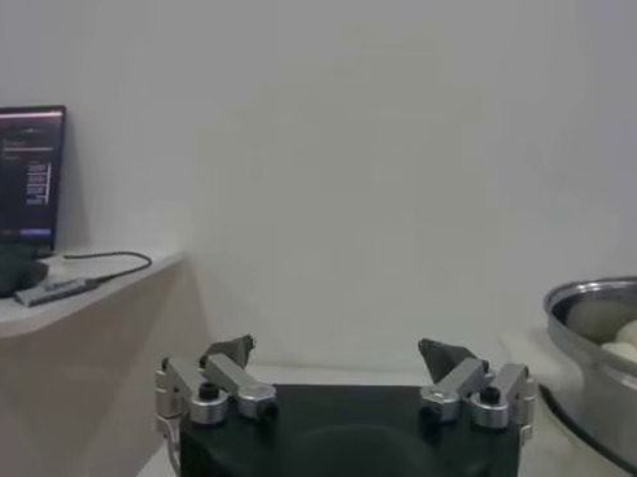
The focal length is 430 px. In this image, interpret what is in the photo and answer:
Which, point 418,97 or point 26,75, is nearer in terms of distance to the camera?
point 418,97

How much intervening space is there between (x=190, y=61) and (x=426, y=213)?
464 mm

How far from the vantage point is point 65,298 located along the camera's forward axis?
0.48 metres

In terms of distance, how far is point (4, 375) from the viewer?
0.85 meters

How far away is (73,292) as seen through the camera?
0.49m

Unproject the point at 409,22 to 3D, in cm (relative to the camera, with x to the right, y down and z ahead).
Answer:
(13.8, -32.8, 64.7)

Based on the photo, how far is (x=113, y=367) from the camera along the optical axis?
2.636 ft

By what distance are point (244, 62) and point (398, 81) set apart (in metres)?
0.25

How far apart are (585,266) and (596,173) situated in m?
0.14

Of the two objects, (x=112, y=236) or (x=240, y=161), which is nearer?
(x=240, y=161)

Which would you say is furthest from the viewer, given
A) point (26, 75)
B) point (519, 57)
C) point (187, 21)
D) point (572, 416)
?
point (26, 75)

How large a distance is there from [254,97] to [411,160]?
27.5 cm

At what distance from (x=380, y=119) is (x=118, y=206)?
1.584 feet

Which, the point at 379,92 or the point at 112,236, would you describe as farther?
the point at 112,236

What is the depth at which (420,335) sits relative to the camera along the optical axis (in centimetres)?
69.4

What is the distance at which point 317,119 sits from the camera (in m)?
0.69

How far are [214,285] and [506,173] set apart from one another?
0.51 meters

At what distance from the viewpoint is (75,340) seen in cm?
81.1

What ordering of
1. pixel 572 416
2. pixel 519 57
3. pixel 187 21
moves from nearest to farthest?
pixel 572 416, pixel 519 57, pixel 187 21

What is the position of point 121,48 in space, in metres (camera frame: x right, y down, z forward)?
(-0.339, -0.326, 0.732)

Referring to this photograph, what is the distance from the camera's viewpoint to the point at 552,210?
0.64 m

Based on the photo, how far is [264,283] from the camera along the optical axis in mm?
731

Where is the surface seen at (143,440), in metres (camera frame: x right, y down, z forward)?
(-0.336, 0.386, 0.813)
